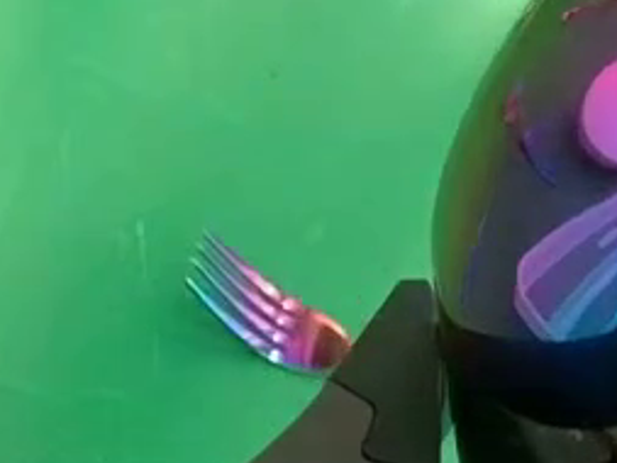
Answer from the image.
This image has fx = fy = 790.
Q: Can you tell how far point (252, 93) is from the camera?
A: Roughly 30.8 centimeters from the viewpoint.
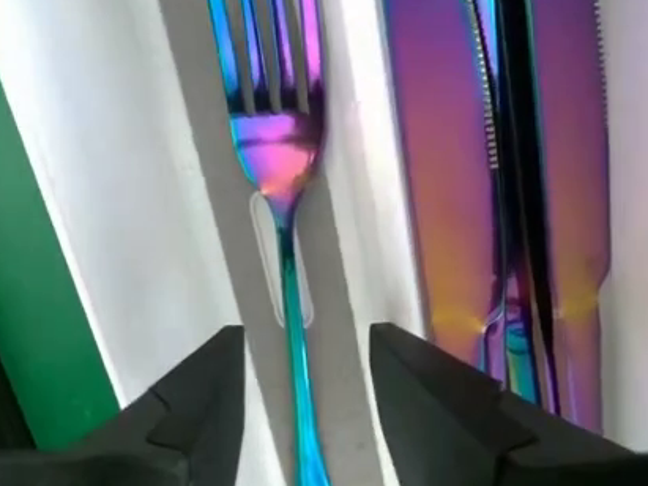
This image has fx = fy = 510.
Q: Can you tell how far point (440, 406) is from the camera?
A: Roughly 7.2 centimeters from the viewpoint.
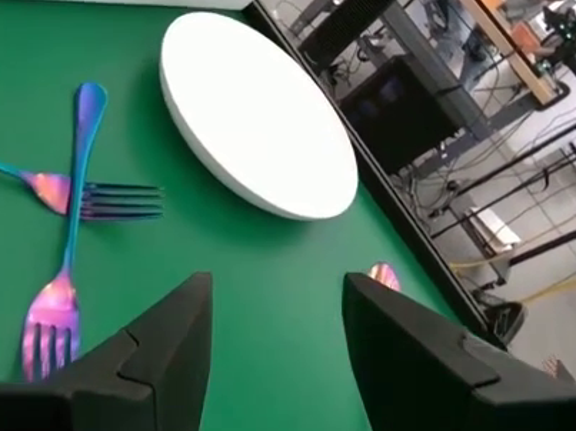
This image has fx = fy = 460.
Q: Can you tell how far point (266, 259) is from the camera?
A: Roughly 31.7 centimeters from the viewpoint.
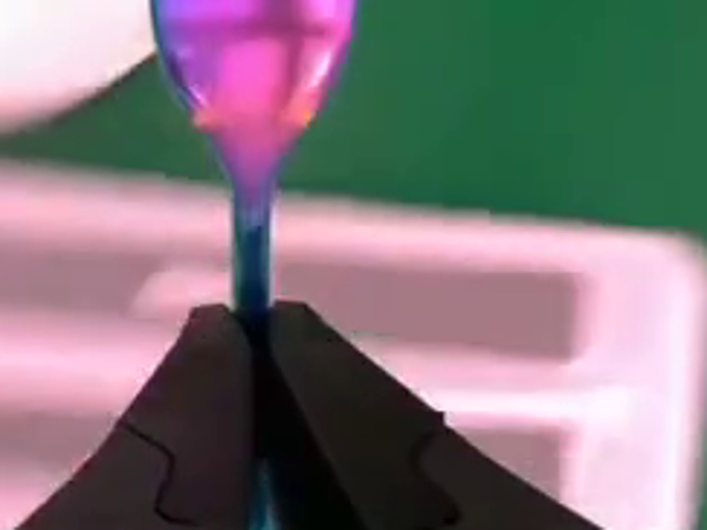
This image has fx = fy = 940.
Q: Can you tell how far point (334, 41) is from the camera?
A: Roughly 10.6 centimeters from the viewpoint.
